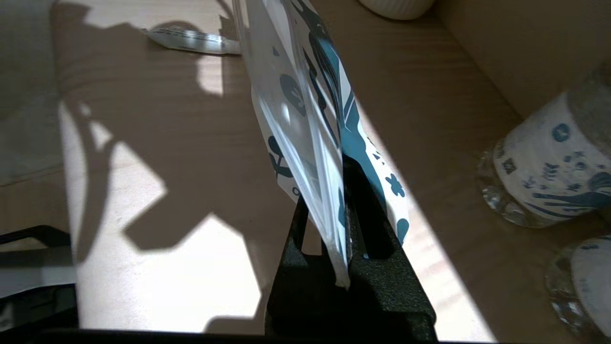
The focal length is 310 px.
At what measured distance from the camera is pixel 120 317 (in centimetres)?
14.8

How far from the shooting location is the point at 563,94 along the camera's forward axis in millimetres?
174

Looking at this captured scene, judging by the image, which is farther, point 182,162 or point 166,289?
point 182,162

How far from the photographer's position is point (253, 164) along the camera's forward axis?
0.199 m

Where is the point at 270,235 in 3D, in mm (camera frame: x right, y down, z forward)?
(-21, 36, 179)

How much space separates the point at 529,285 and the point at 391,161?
0.120 m

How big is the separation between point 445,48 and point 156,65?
265mm

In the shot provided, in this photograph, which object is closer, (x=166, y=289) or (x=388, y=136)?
(x=166, y=289)

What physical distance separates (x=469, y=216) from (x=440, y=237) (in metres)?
0.032

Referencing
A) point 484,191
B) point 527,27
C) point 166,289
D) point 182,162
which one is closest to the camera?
point 166,289

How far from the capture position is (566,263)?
19.1cm

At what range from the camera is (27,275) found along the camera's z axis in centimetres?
56.2

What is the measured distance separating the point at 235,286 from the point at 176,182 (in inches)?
2.79

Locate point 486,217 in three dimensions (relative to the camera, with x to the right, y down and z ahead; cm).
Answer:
(12.7, 3.1, 21.7)

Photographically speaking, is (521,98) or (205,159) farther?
(521,98)

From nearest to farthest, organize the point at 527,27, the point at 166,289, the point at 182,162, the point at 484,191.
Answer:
the point at 166,289
the point at 182,162
the point at 484,191
the point at 527,27

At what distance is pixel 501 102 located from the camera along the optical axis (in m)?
0.282

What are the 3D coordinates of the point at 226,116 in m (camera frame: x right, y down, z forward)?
(-0.056, -0.039, 0.213)

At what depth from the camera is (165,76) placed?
218 mm

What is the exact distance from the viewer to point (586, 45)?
0.726 feet

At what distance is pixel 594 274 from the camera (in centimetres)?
17.0

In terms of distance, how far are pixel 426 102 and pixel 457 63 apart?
0.074m

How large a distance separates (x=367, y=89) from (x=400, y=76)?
0.040 meters
